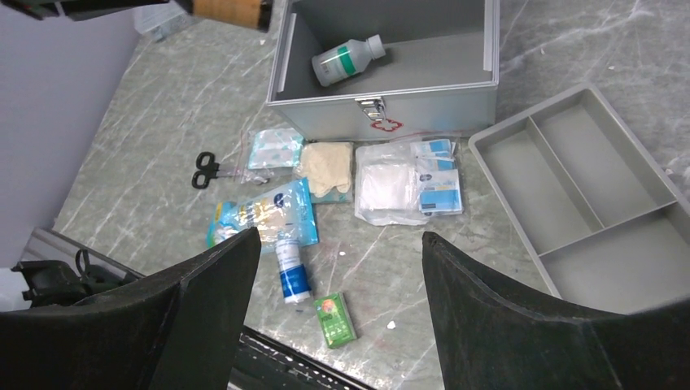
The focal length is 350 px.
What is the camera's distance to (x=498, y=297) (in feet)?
0.256

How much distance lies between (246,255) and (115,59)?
81.9cm

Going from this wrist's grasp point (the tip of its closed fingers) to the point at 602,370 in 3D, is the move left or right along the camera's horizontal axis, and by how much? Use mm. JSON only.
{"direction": "right", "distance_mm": 39}

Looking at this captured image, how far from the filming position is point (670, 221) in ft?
1.128

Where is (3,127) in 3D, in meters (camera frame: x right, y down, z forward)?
(-0.603, -0.115, 0.607)

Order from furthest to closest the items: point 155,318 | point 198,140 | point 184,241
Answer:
1. point 198,140
2. point 184,241
3. point 155,318

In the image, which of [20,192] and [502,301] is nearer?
[502,301]

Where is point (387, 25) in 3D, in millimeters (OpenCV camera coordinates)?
(49, -228, 478)

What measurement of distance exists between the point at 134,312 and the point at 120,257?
2.072 feet

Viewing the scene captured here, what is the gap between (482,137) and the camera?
0.401 meters

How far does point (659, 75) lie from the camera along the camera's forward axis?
1.266 ft

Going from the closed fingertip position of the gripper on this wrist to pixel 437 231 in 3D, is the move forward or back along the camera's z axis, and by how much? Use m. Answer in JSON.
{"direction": "forward", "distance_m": 0.275}

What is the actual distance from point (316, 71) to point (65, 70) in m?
0.530

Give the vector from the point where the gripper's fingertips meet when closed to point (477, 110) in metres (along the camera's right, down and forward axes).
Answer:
(0.138, -0.106, 0.221)

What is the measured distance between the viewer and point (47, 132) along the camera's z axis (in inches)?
26.09

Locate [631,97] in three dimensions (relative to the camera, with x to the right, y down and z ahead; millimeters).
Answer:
(312, -108, 390)

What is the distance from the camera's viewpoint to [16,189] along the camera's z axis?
641 mm

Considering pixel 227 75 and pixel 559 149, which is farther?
pixel 227 75

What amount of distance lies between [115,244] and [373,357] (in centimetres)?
48.4

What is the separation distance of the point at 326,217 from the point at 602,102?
1.124ft

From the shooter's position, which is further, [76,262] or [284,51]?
[76,262]

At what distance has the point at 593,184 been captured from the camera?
37.9cm

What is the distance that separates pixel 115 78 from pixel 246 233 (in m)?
0.812

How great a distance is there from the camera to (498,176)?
41.5 centimetres

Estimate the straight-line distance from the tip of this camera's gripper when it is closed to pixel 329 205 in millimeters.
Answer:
334

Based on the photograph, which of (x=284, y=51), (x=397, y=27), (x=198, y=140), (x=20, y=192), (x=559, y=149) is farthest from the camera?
(x=20, y=192)

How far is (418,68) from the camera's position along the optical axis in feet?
1.600
